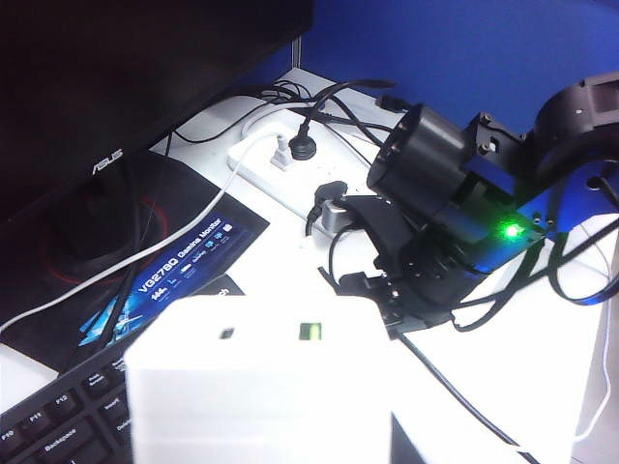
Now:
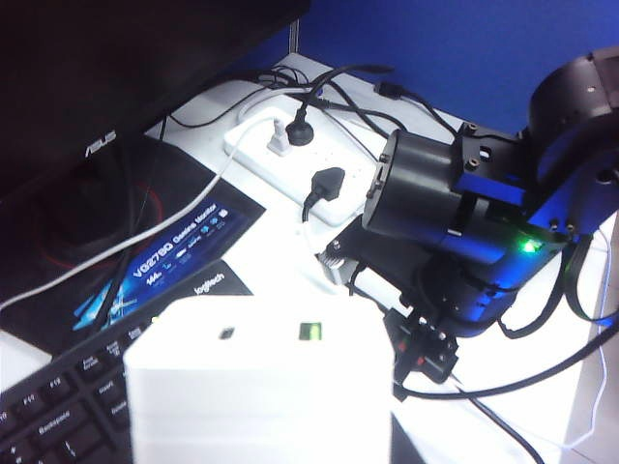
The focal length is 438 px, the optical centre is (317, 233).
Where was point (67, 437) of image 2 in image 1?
[73, 454]
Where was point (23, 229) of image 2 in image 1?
[30, 245]
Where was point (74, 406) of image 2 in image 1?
[80, 423]
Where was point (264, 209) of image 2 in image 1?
[268, 223]
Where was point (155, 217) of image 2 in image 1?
[160, 233]
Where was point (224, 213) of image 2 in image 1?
[228, 227]
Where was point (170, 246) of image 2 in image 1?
[175, 261]
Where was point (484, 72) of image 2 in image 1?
[484, 85]
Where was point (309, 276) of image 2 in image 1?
[313, 290]
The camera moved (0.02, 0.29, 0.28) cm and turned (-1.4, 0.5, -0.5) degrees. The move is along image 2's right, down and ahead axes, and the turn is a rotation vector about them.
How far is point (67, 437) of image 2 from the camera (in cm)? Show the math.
Match in image 1: (73, 454)
Lens distortion: small
With the camera's turn undone = (73, 454) rotated by (1.4, -0.5, 0.5) degrees = (69, 440)
Parallax in y = 440 − 437 = 3 px, too small to triangulate
Depth ≈ 30.7 cm
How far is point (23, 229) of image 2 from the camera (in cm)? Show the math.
Match in image 1: (30, 245)
Lens distortion: small
With the camera's turn undone = (30, 245) rotated by (1.4, -0.5, 0.5) degrees = (25, 232)
Parallax in y = 232 − 229 = 3 px, too small to triangulate
Depth ≈ 42.8 cm
